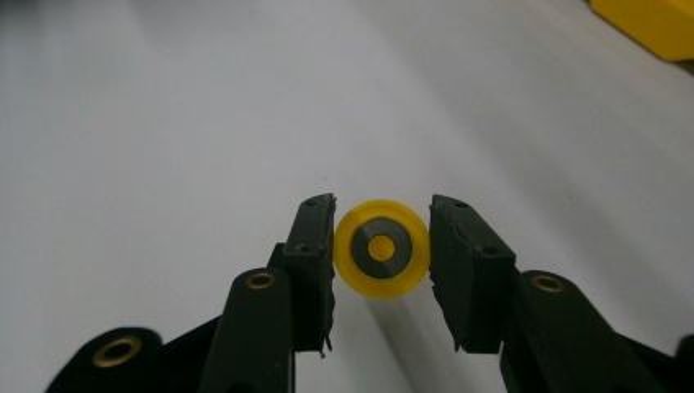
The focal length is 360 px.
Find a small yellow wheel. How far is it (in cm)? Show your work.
Location: (382, 234)
Edge pixels: (382, 200), (382, 297)
Size in pixels = 297 − 200 = 97 px
Physical size ≈ 2.3 cm
Distance from the camera = focal length × physical size ÷ size in pixels = 360 × 2.3 ÷ 97 = 8.5 cm
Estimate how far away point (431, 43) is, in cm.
19.8
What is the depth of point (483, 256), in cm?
6.8
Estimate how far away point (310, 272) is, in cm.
7.2
